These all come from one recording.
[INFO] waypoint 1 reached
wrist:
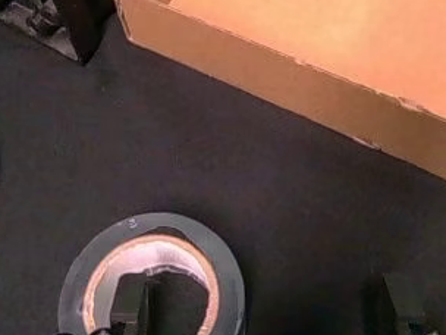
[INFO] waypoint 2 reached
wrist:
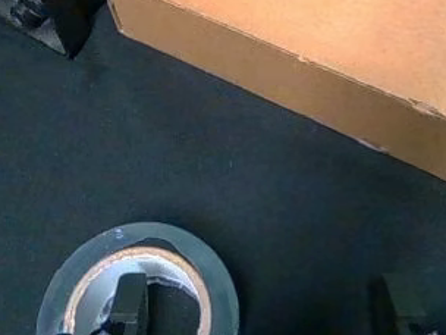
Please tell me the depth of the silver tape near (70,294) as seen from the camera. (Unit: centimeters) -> The image puts the silver tape near (70,294) at a depth of 18.9 cm.
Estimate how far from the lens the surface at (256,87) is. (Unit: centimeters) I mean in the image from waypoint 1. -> The range from the camera to the surface at (256,87) is 24.2 cm.
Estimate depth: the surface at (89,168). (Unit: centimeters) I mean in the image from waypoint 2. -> In camera coordinates, the surface at (89,168) has a depth of 22.2 cm.
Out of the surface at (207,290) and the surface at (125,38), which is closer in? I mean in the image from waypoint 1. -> Of the surface at (207,290) and the surface at (125,38), the shallower in depth is the surface at (207,290).
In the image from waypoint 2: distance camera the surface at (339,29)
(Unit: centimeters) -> From where the picture was taken, the surface at (339,29) is about 24.1 cm away.
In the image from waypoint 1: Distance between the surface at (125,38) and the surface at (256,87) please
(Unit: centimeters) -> In the real scene, the surface at (125,38) and the surface at (256,87) are separated by 7.0 cm, point to point.
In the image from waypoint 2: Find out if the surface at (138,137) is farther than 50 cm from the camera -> No
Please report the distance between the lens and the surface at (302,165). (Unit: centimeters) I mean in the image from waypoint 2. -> The surface at (302,165) lies at roughly 21.6 cm from the camera.
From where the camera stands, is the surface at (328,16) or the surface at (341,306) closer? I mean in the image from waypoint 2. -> Looking at the surface at (328,16) and the surface at (341,306), the camera sits closer to the surface at (341,306).
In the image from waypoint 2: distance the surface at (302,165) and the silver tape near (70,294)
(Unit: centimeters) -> The distance separating the surface at (302,165) and the silver tape near (70,294) is roughly 9.2 cm.
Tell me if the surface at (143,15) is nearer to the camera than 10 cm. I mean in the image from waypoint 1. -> No
